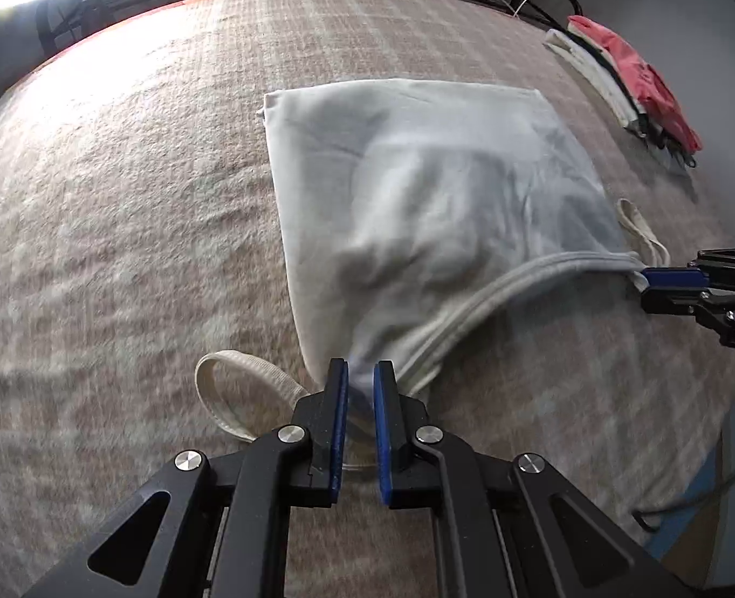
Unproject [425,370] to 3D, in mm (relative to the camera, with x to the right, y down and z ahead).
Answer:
(25, 31, 140)

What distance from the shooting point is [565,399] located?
15.1 cm

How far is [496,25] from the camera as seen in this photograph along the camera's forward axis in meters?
0.30

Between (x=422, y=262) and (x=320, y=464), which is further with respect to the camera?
(x=422, y=262)

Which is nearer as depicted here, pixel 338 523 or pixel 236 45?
pixel 338 523

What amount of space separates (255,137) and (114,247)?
100 millimetres

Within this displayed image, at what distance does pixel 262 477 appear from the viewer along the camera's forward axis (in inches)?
2.46

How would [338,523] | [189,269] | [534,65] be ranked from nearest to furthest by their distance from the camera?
1. [338,523]
2. [189,269]
3. [534,65]

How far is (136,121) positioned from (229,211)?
0.12 meters

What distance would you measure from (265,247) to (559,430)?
0.18 m

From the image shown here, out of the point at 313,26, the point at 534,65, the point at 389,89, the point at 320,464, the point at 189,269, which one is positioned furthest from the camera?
the point at 534,65

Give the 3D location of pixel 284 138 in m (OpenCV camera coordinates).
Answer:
(-0.042, -0.082, 0.153)

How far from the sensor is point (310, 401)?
9.9 cm

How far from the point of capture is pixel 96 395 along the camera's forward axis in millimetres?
113

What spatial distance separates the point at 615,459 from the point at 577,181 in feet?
0.60

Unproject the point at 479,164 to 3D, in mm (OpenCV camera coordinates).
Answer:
(63, -75, 168)

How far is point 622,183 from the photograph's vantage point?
0.762ft

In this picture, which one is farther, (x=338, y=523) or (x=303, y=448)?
(x=338, y=523)

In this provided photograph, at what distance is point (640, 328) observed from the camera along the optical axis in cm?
18.0

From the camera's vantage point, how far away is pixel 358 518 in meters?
0.12

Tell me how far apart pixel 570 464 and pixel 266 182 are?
0.22m

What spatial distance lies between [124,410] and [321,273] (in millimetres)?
112

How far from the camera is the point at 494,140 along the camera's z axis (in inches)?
6.99
